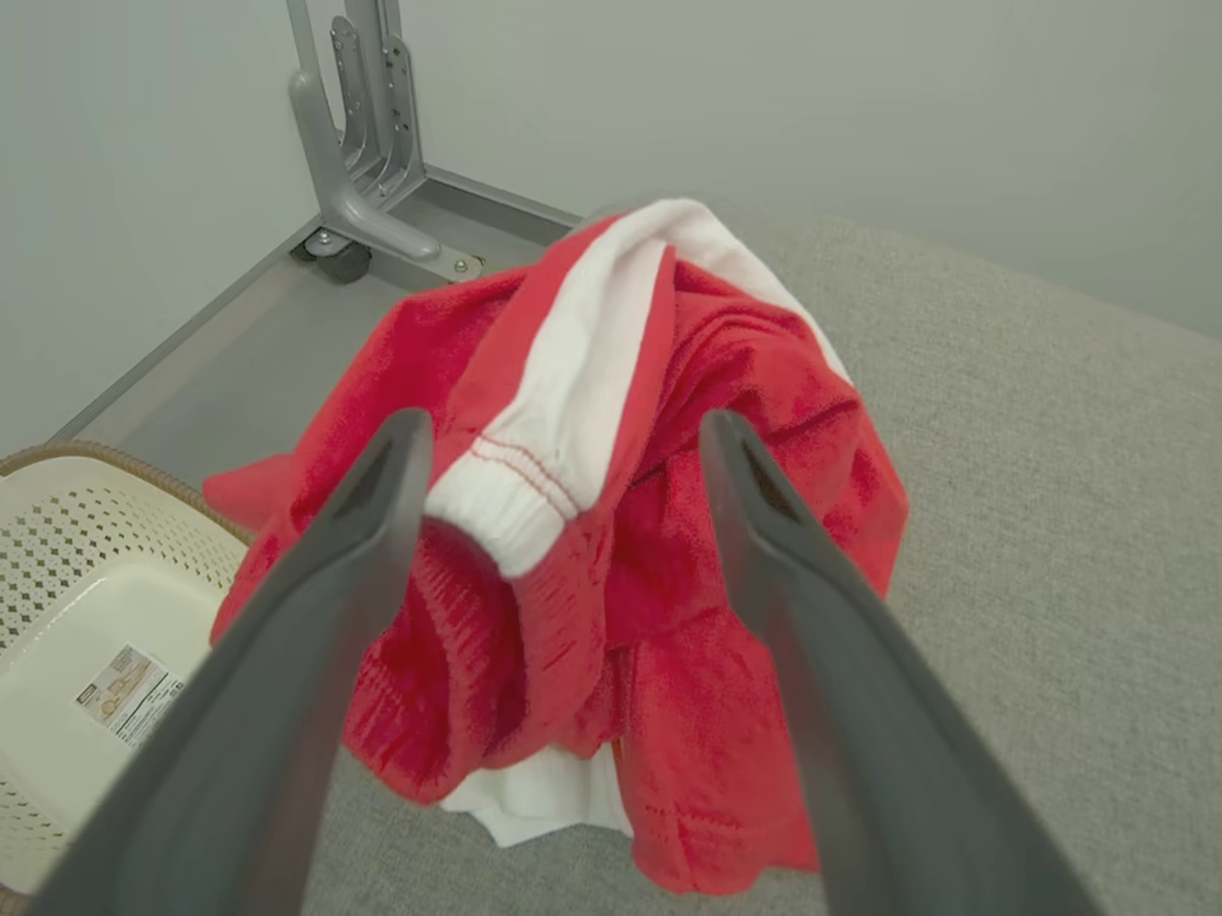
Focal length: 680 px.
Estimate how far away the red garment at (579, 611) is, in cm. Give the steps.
Real size ≈ 13.4 cm
Edge pixels: (390, 786), (842, 369)
Size in the image = √((842 − 390)² + (786 − 369)²) = 615 px
Distance = focal length × real size ÷ size in the image = 680 × 13.4 ÷ 615 = 14.8 cm
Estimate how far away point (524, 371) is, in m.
0.13
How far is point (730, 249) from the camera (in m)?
0.20
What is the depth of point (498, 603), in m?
0.13
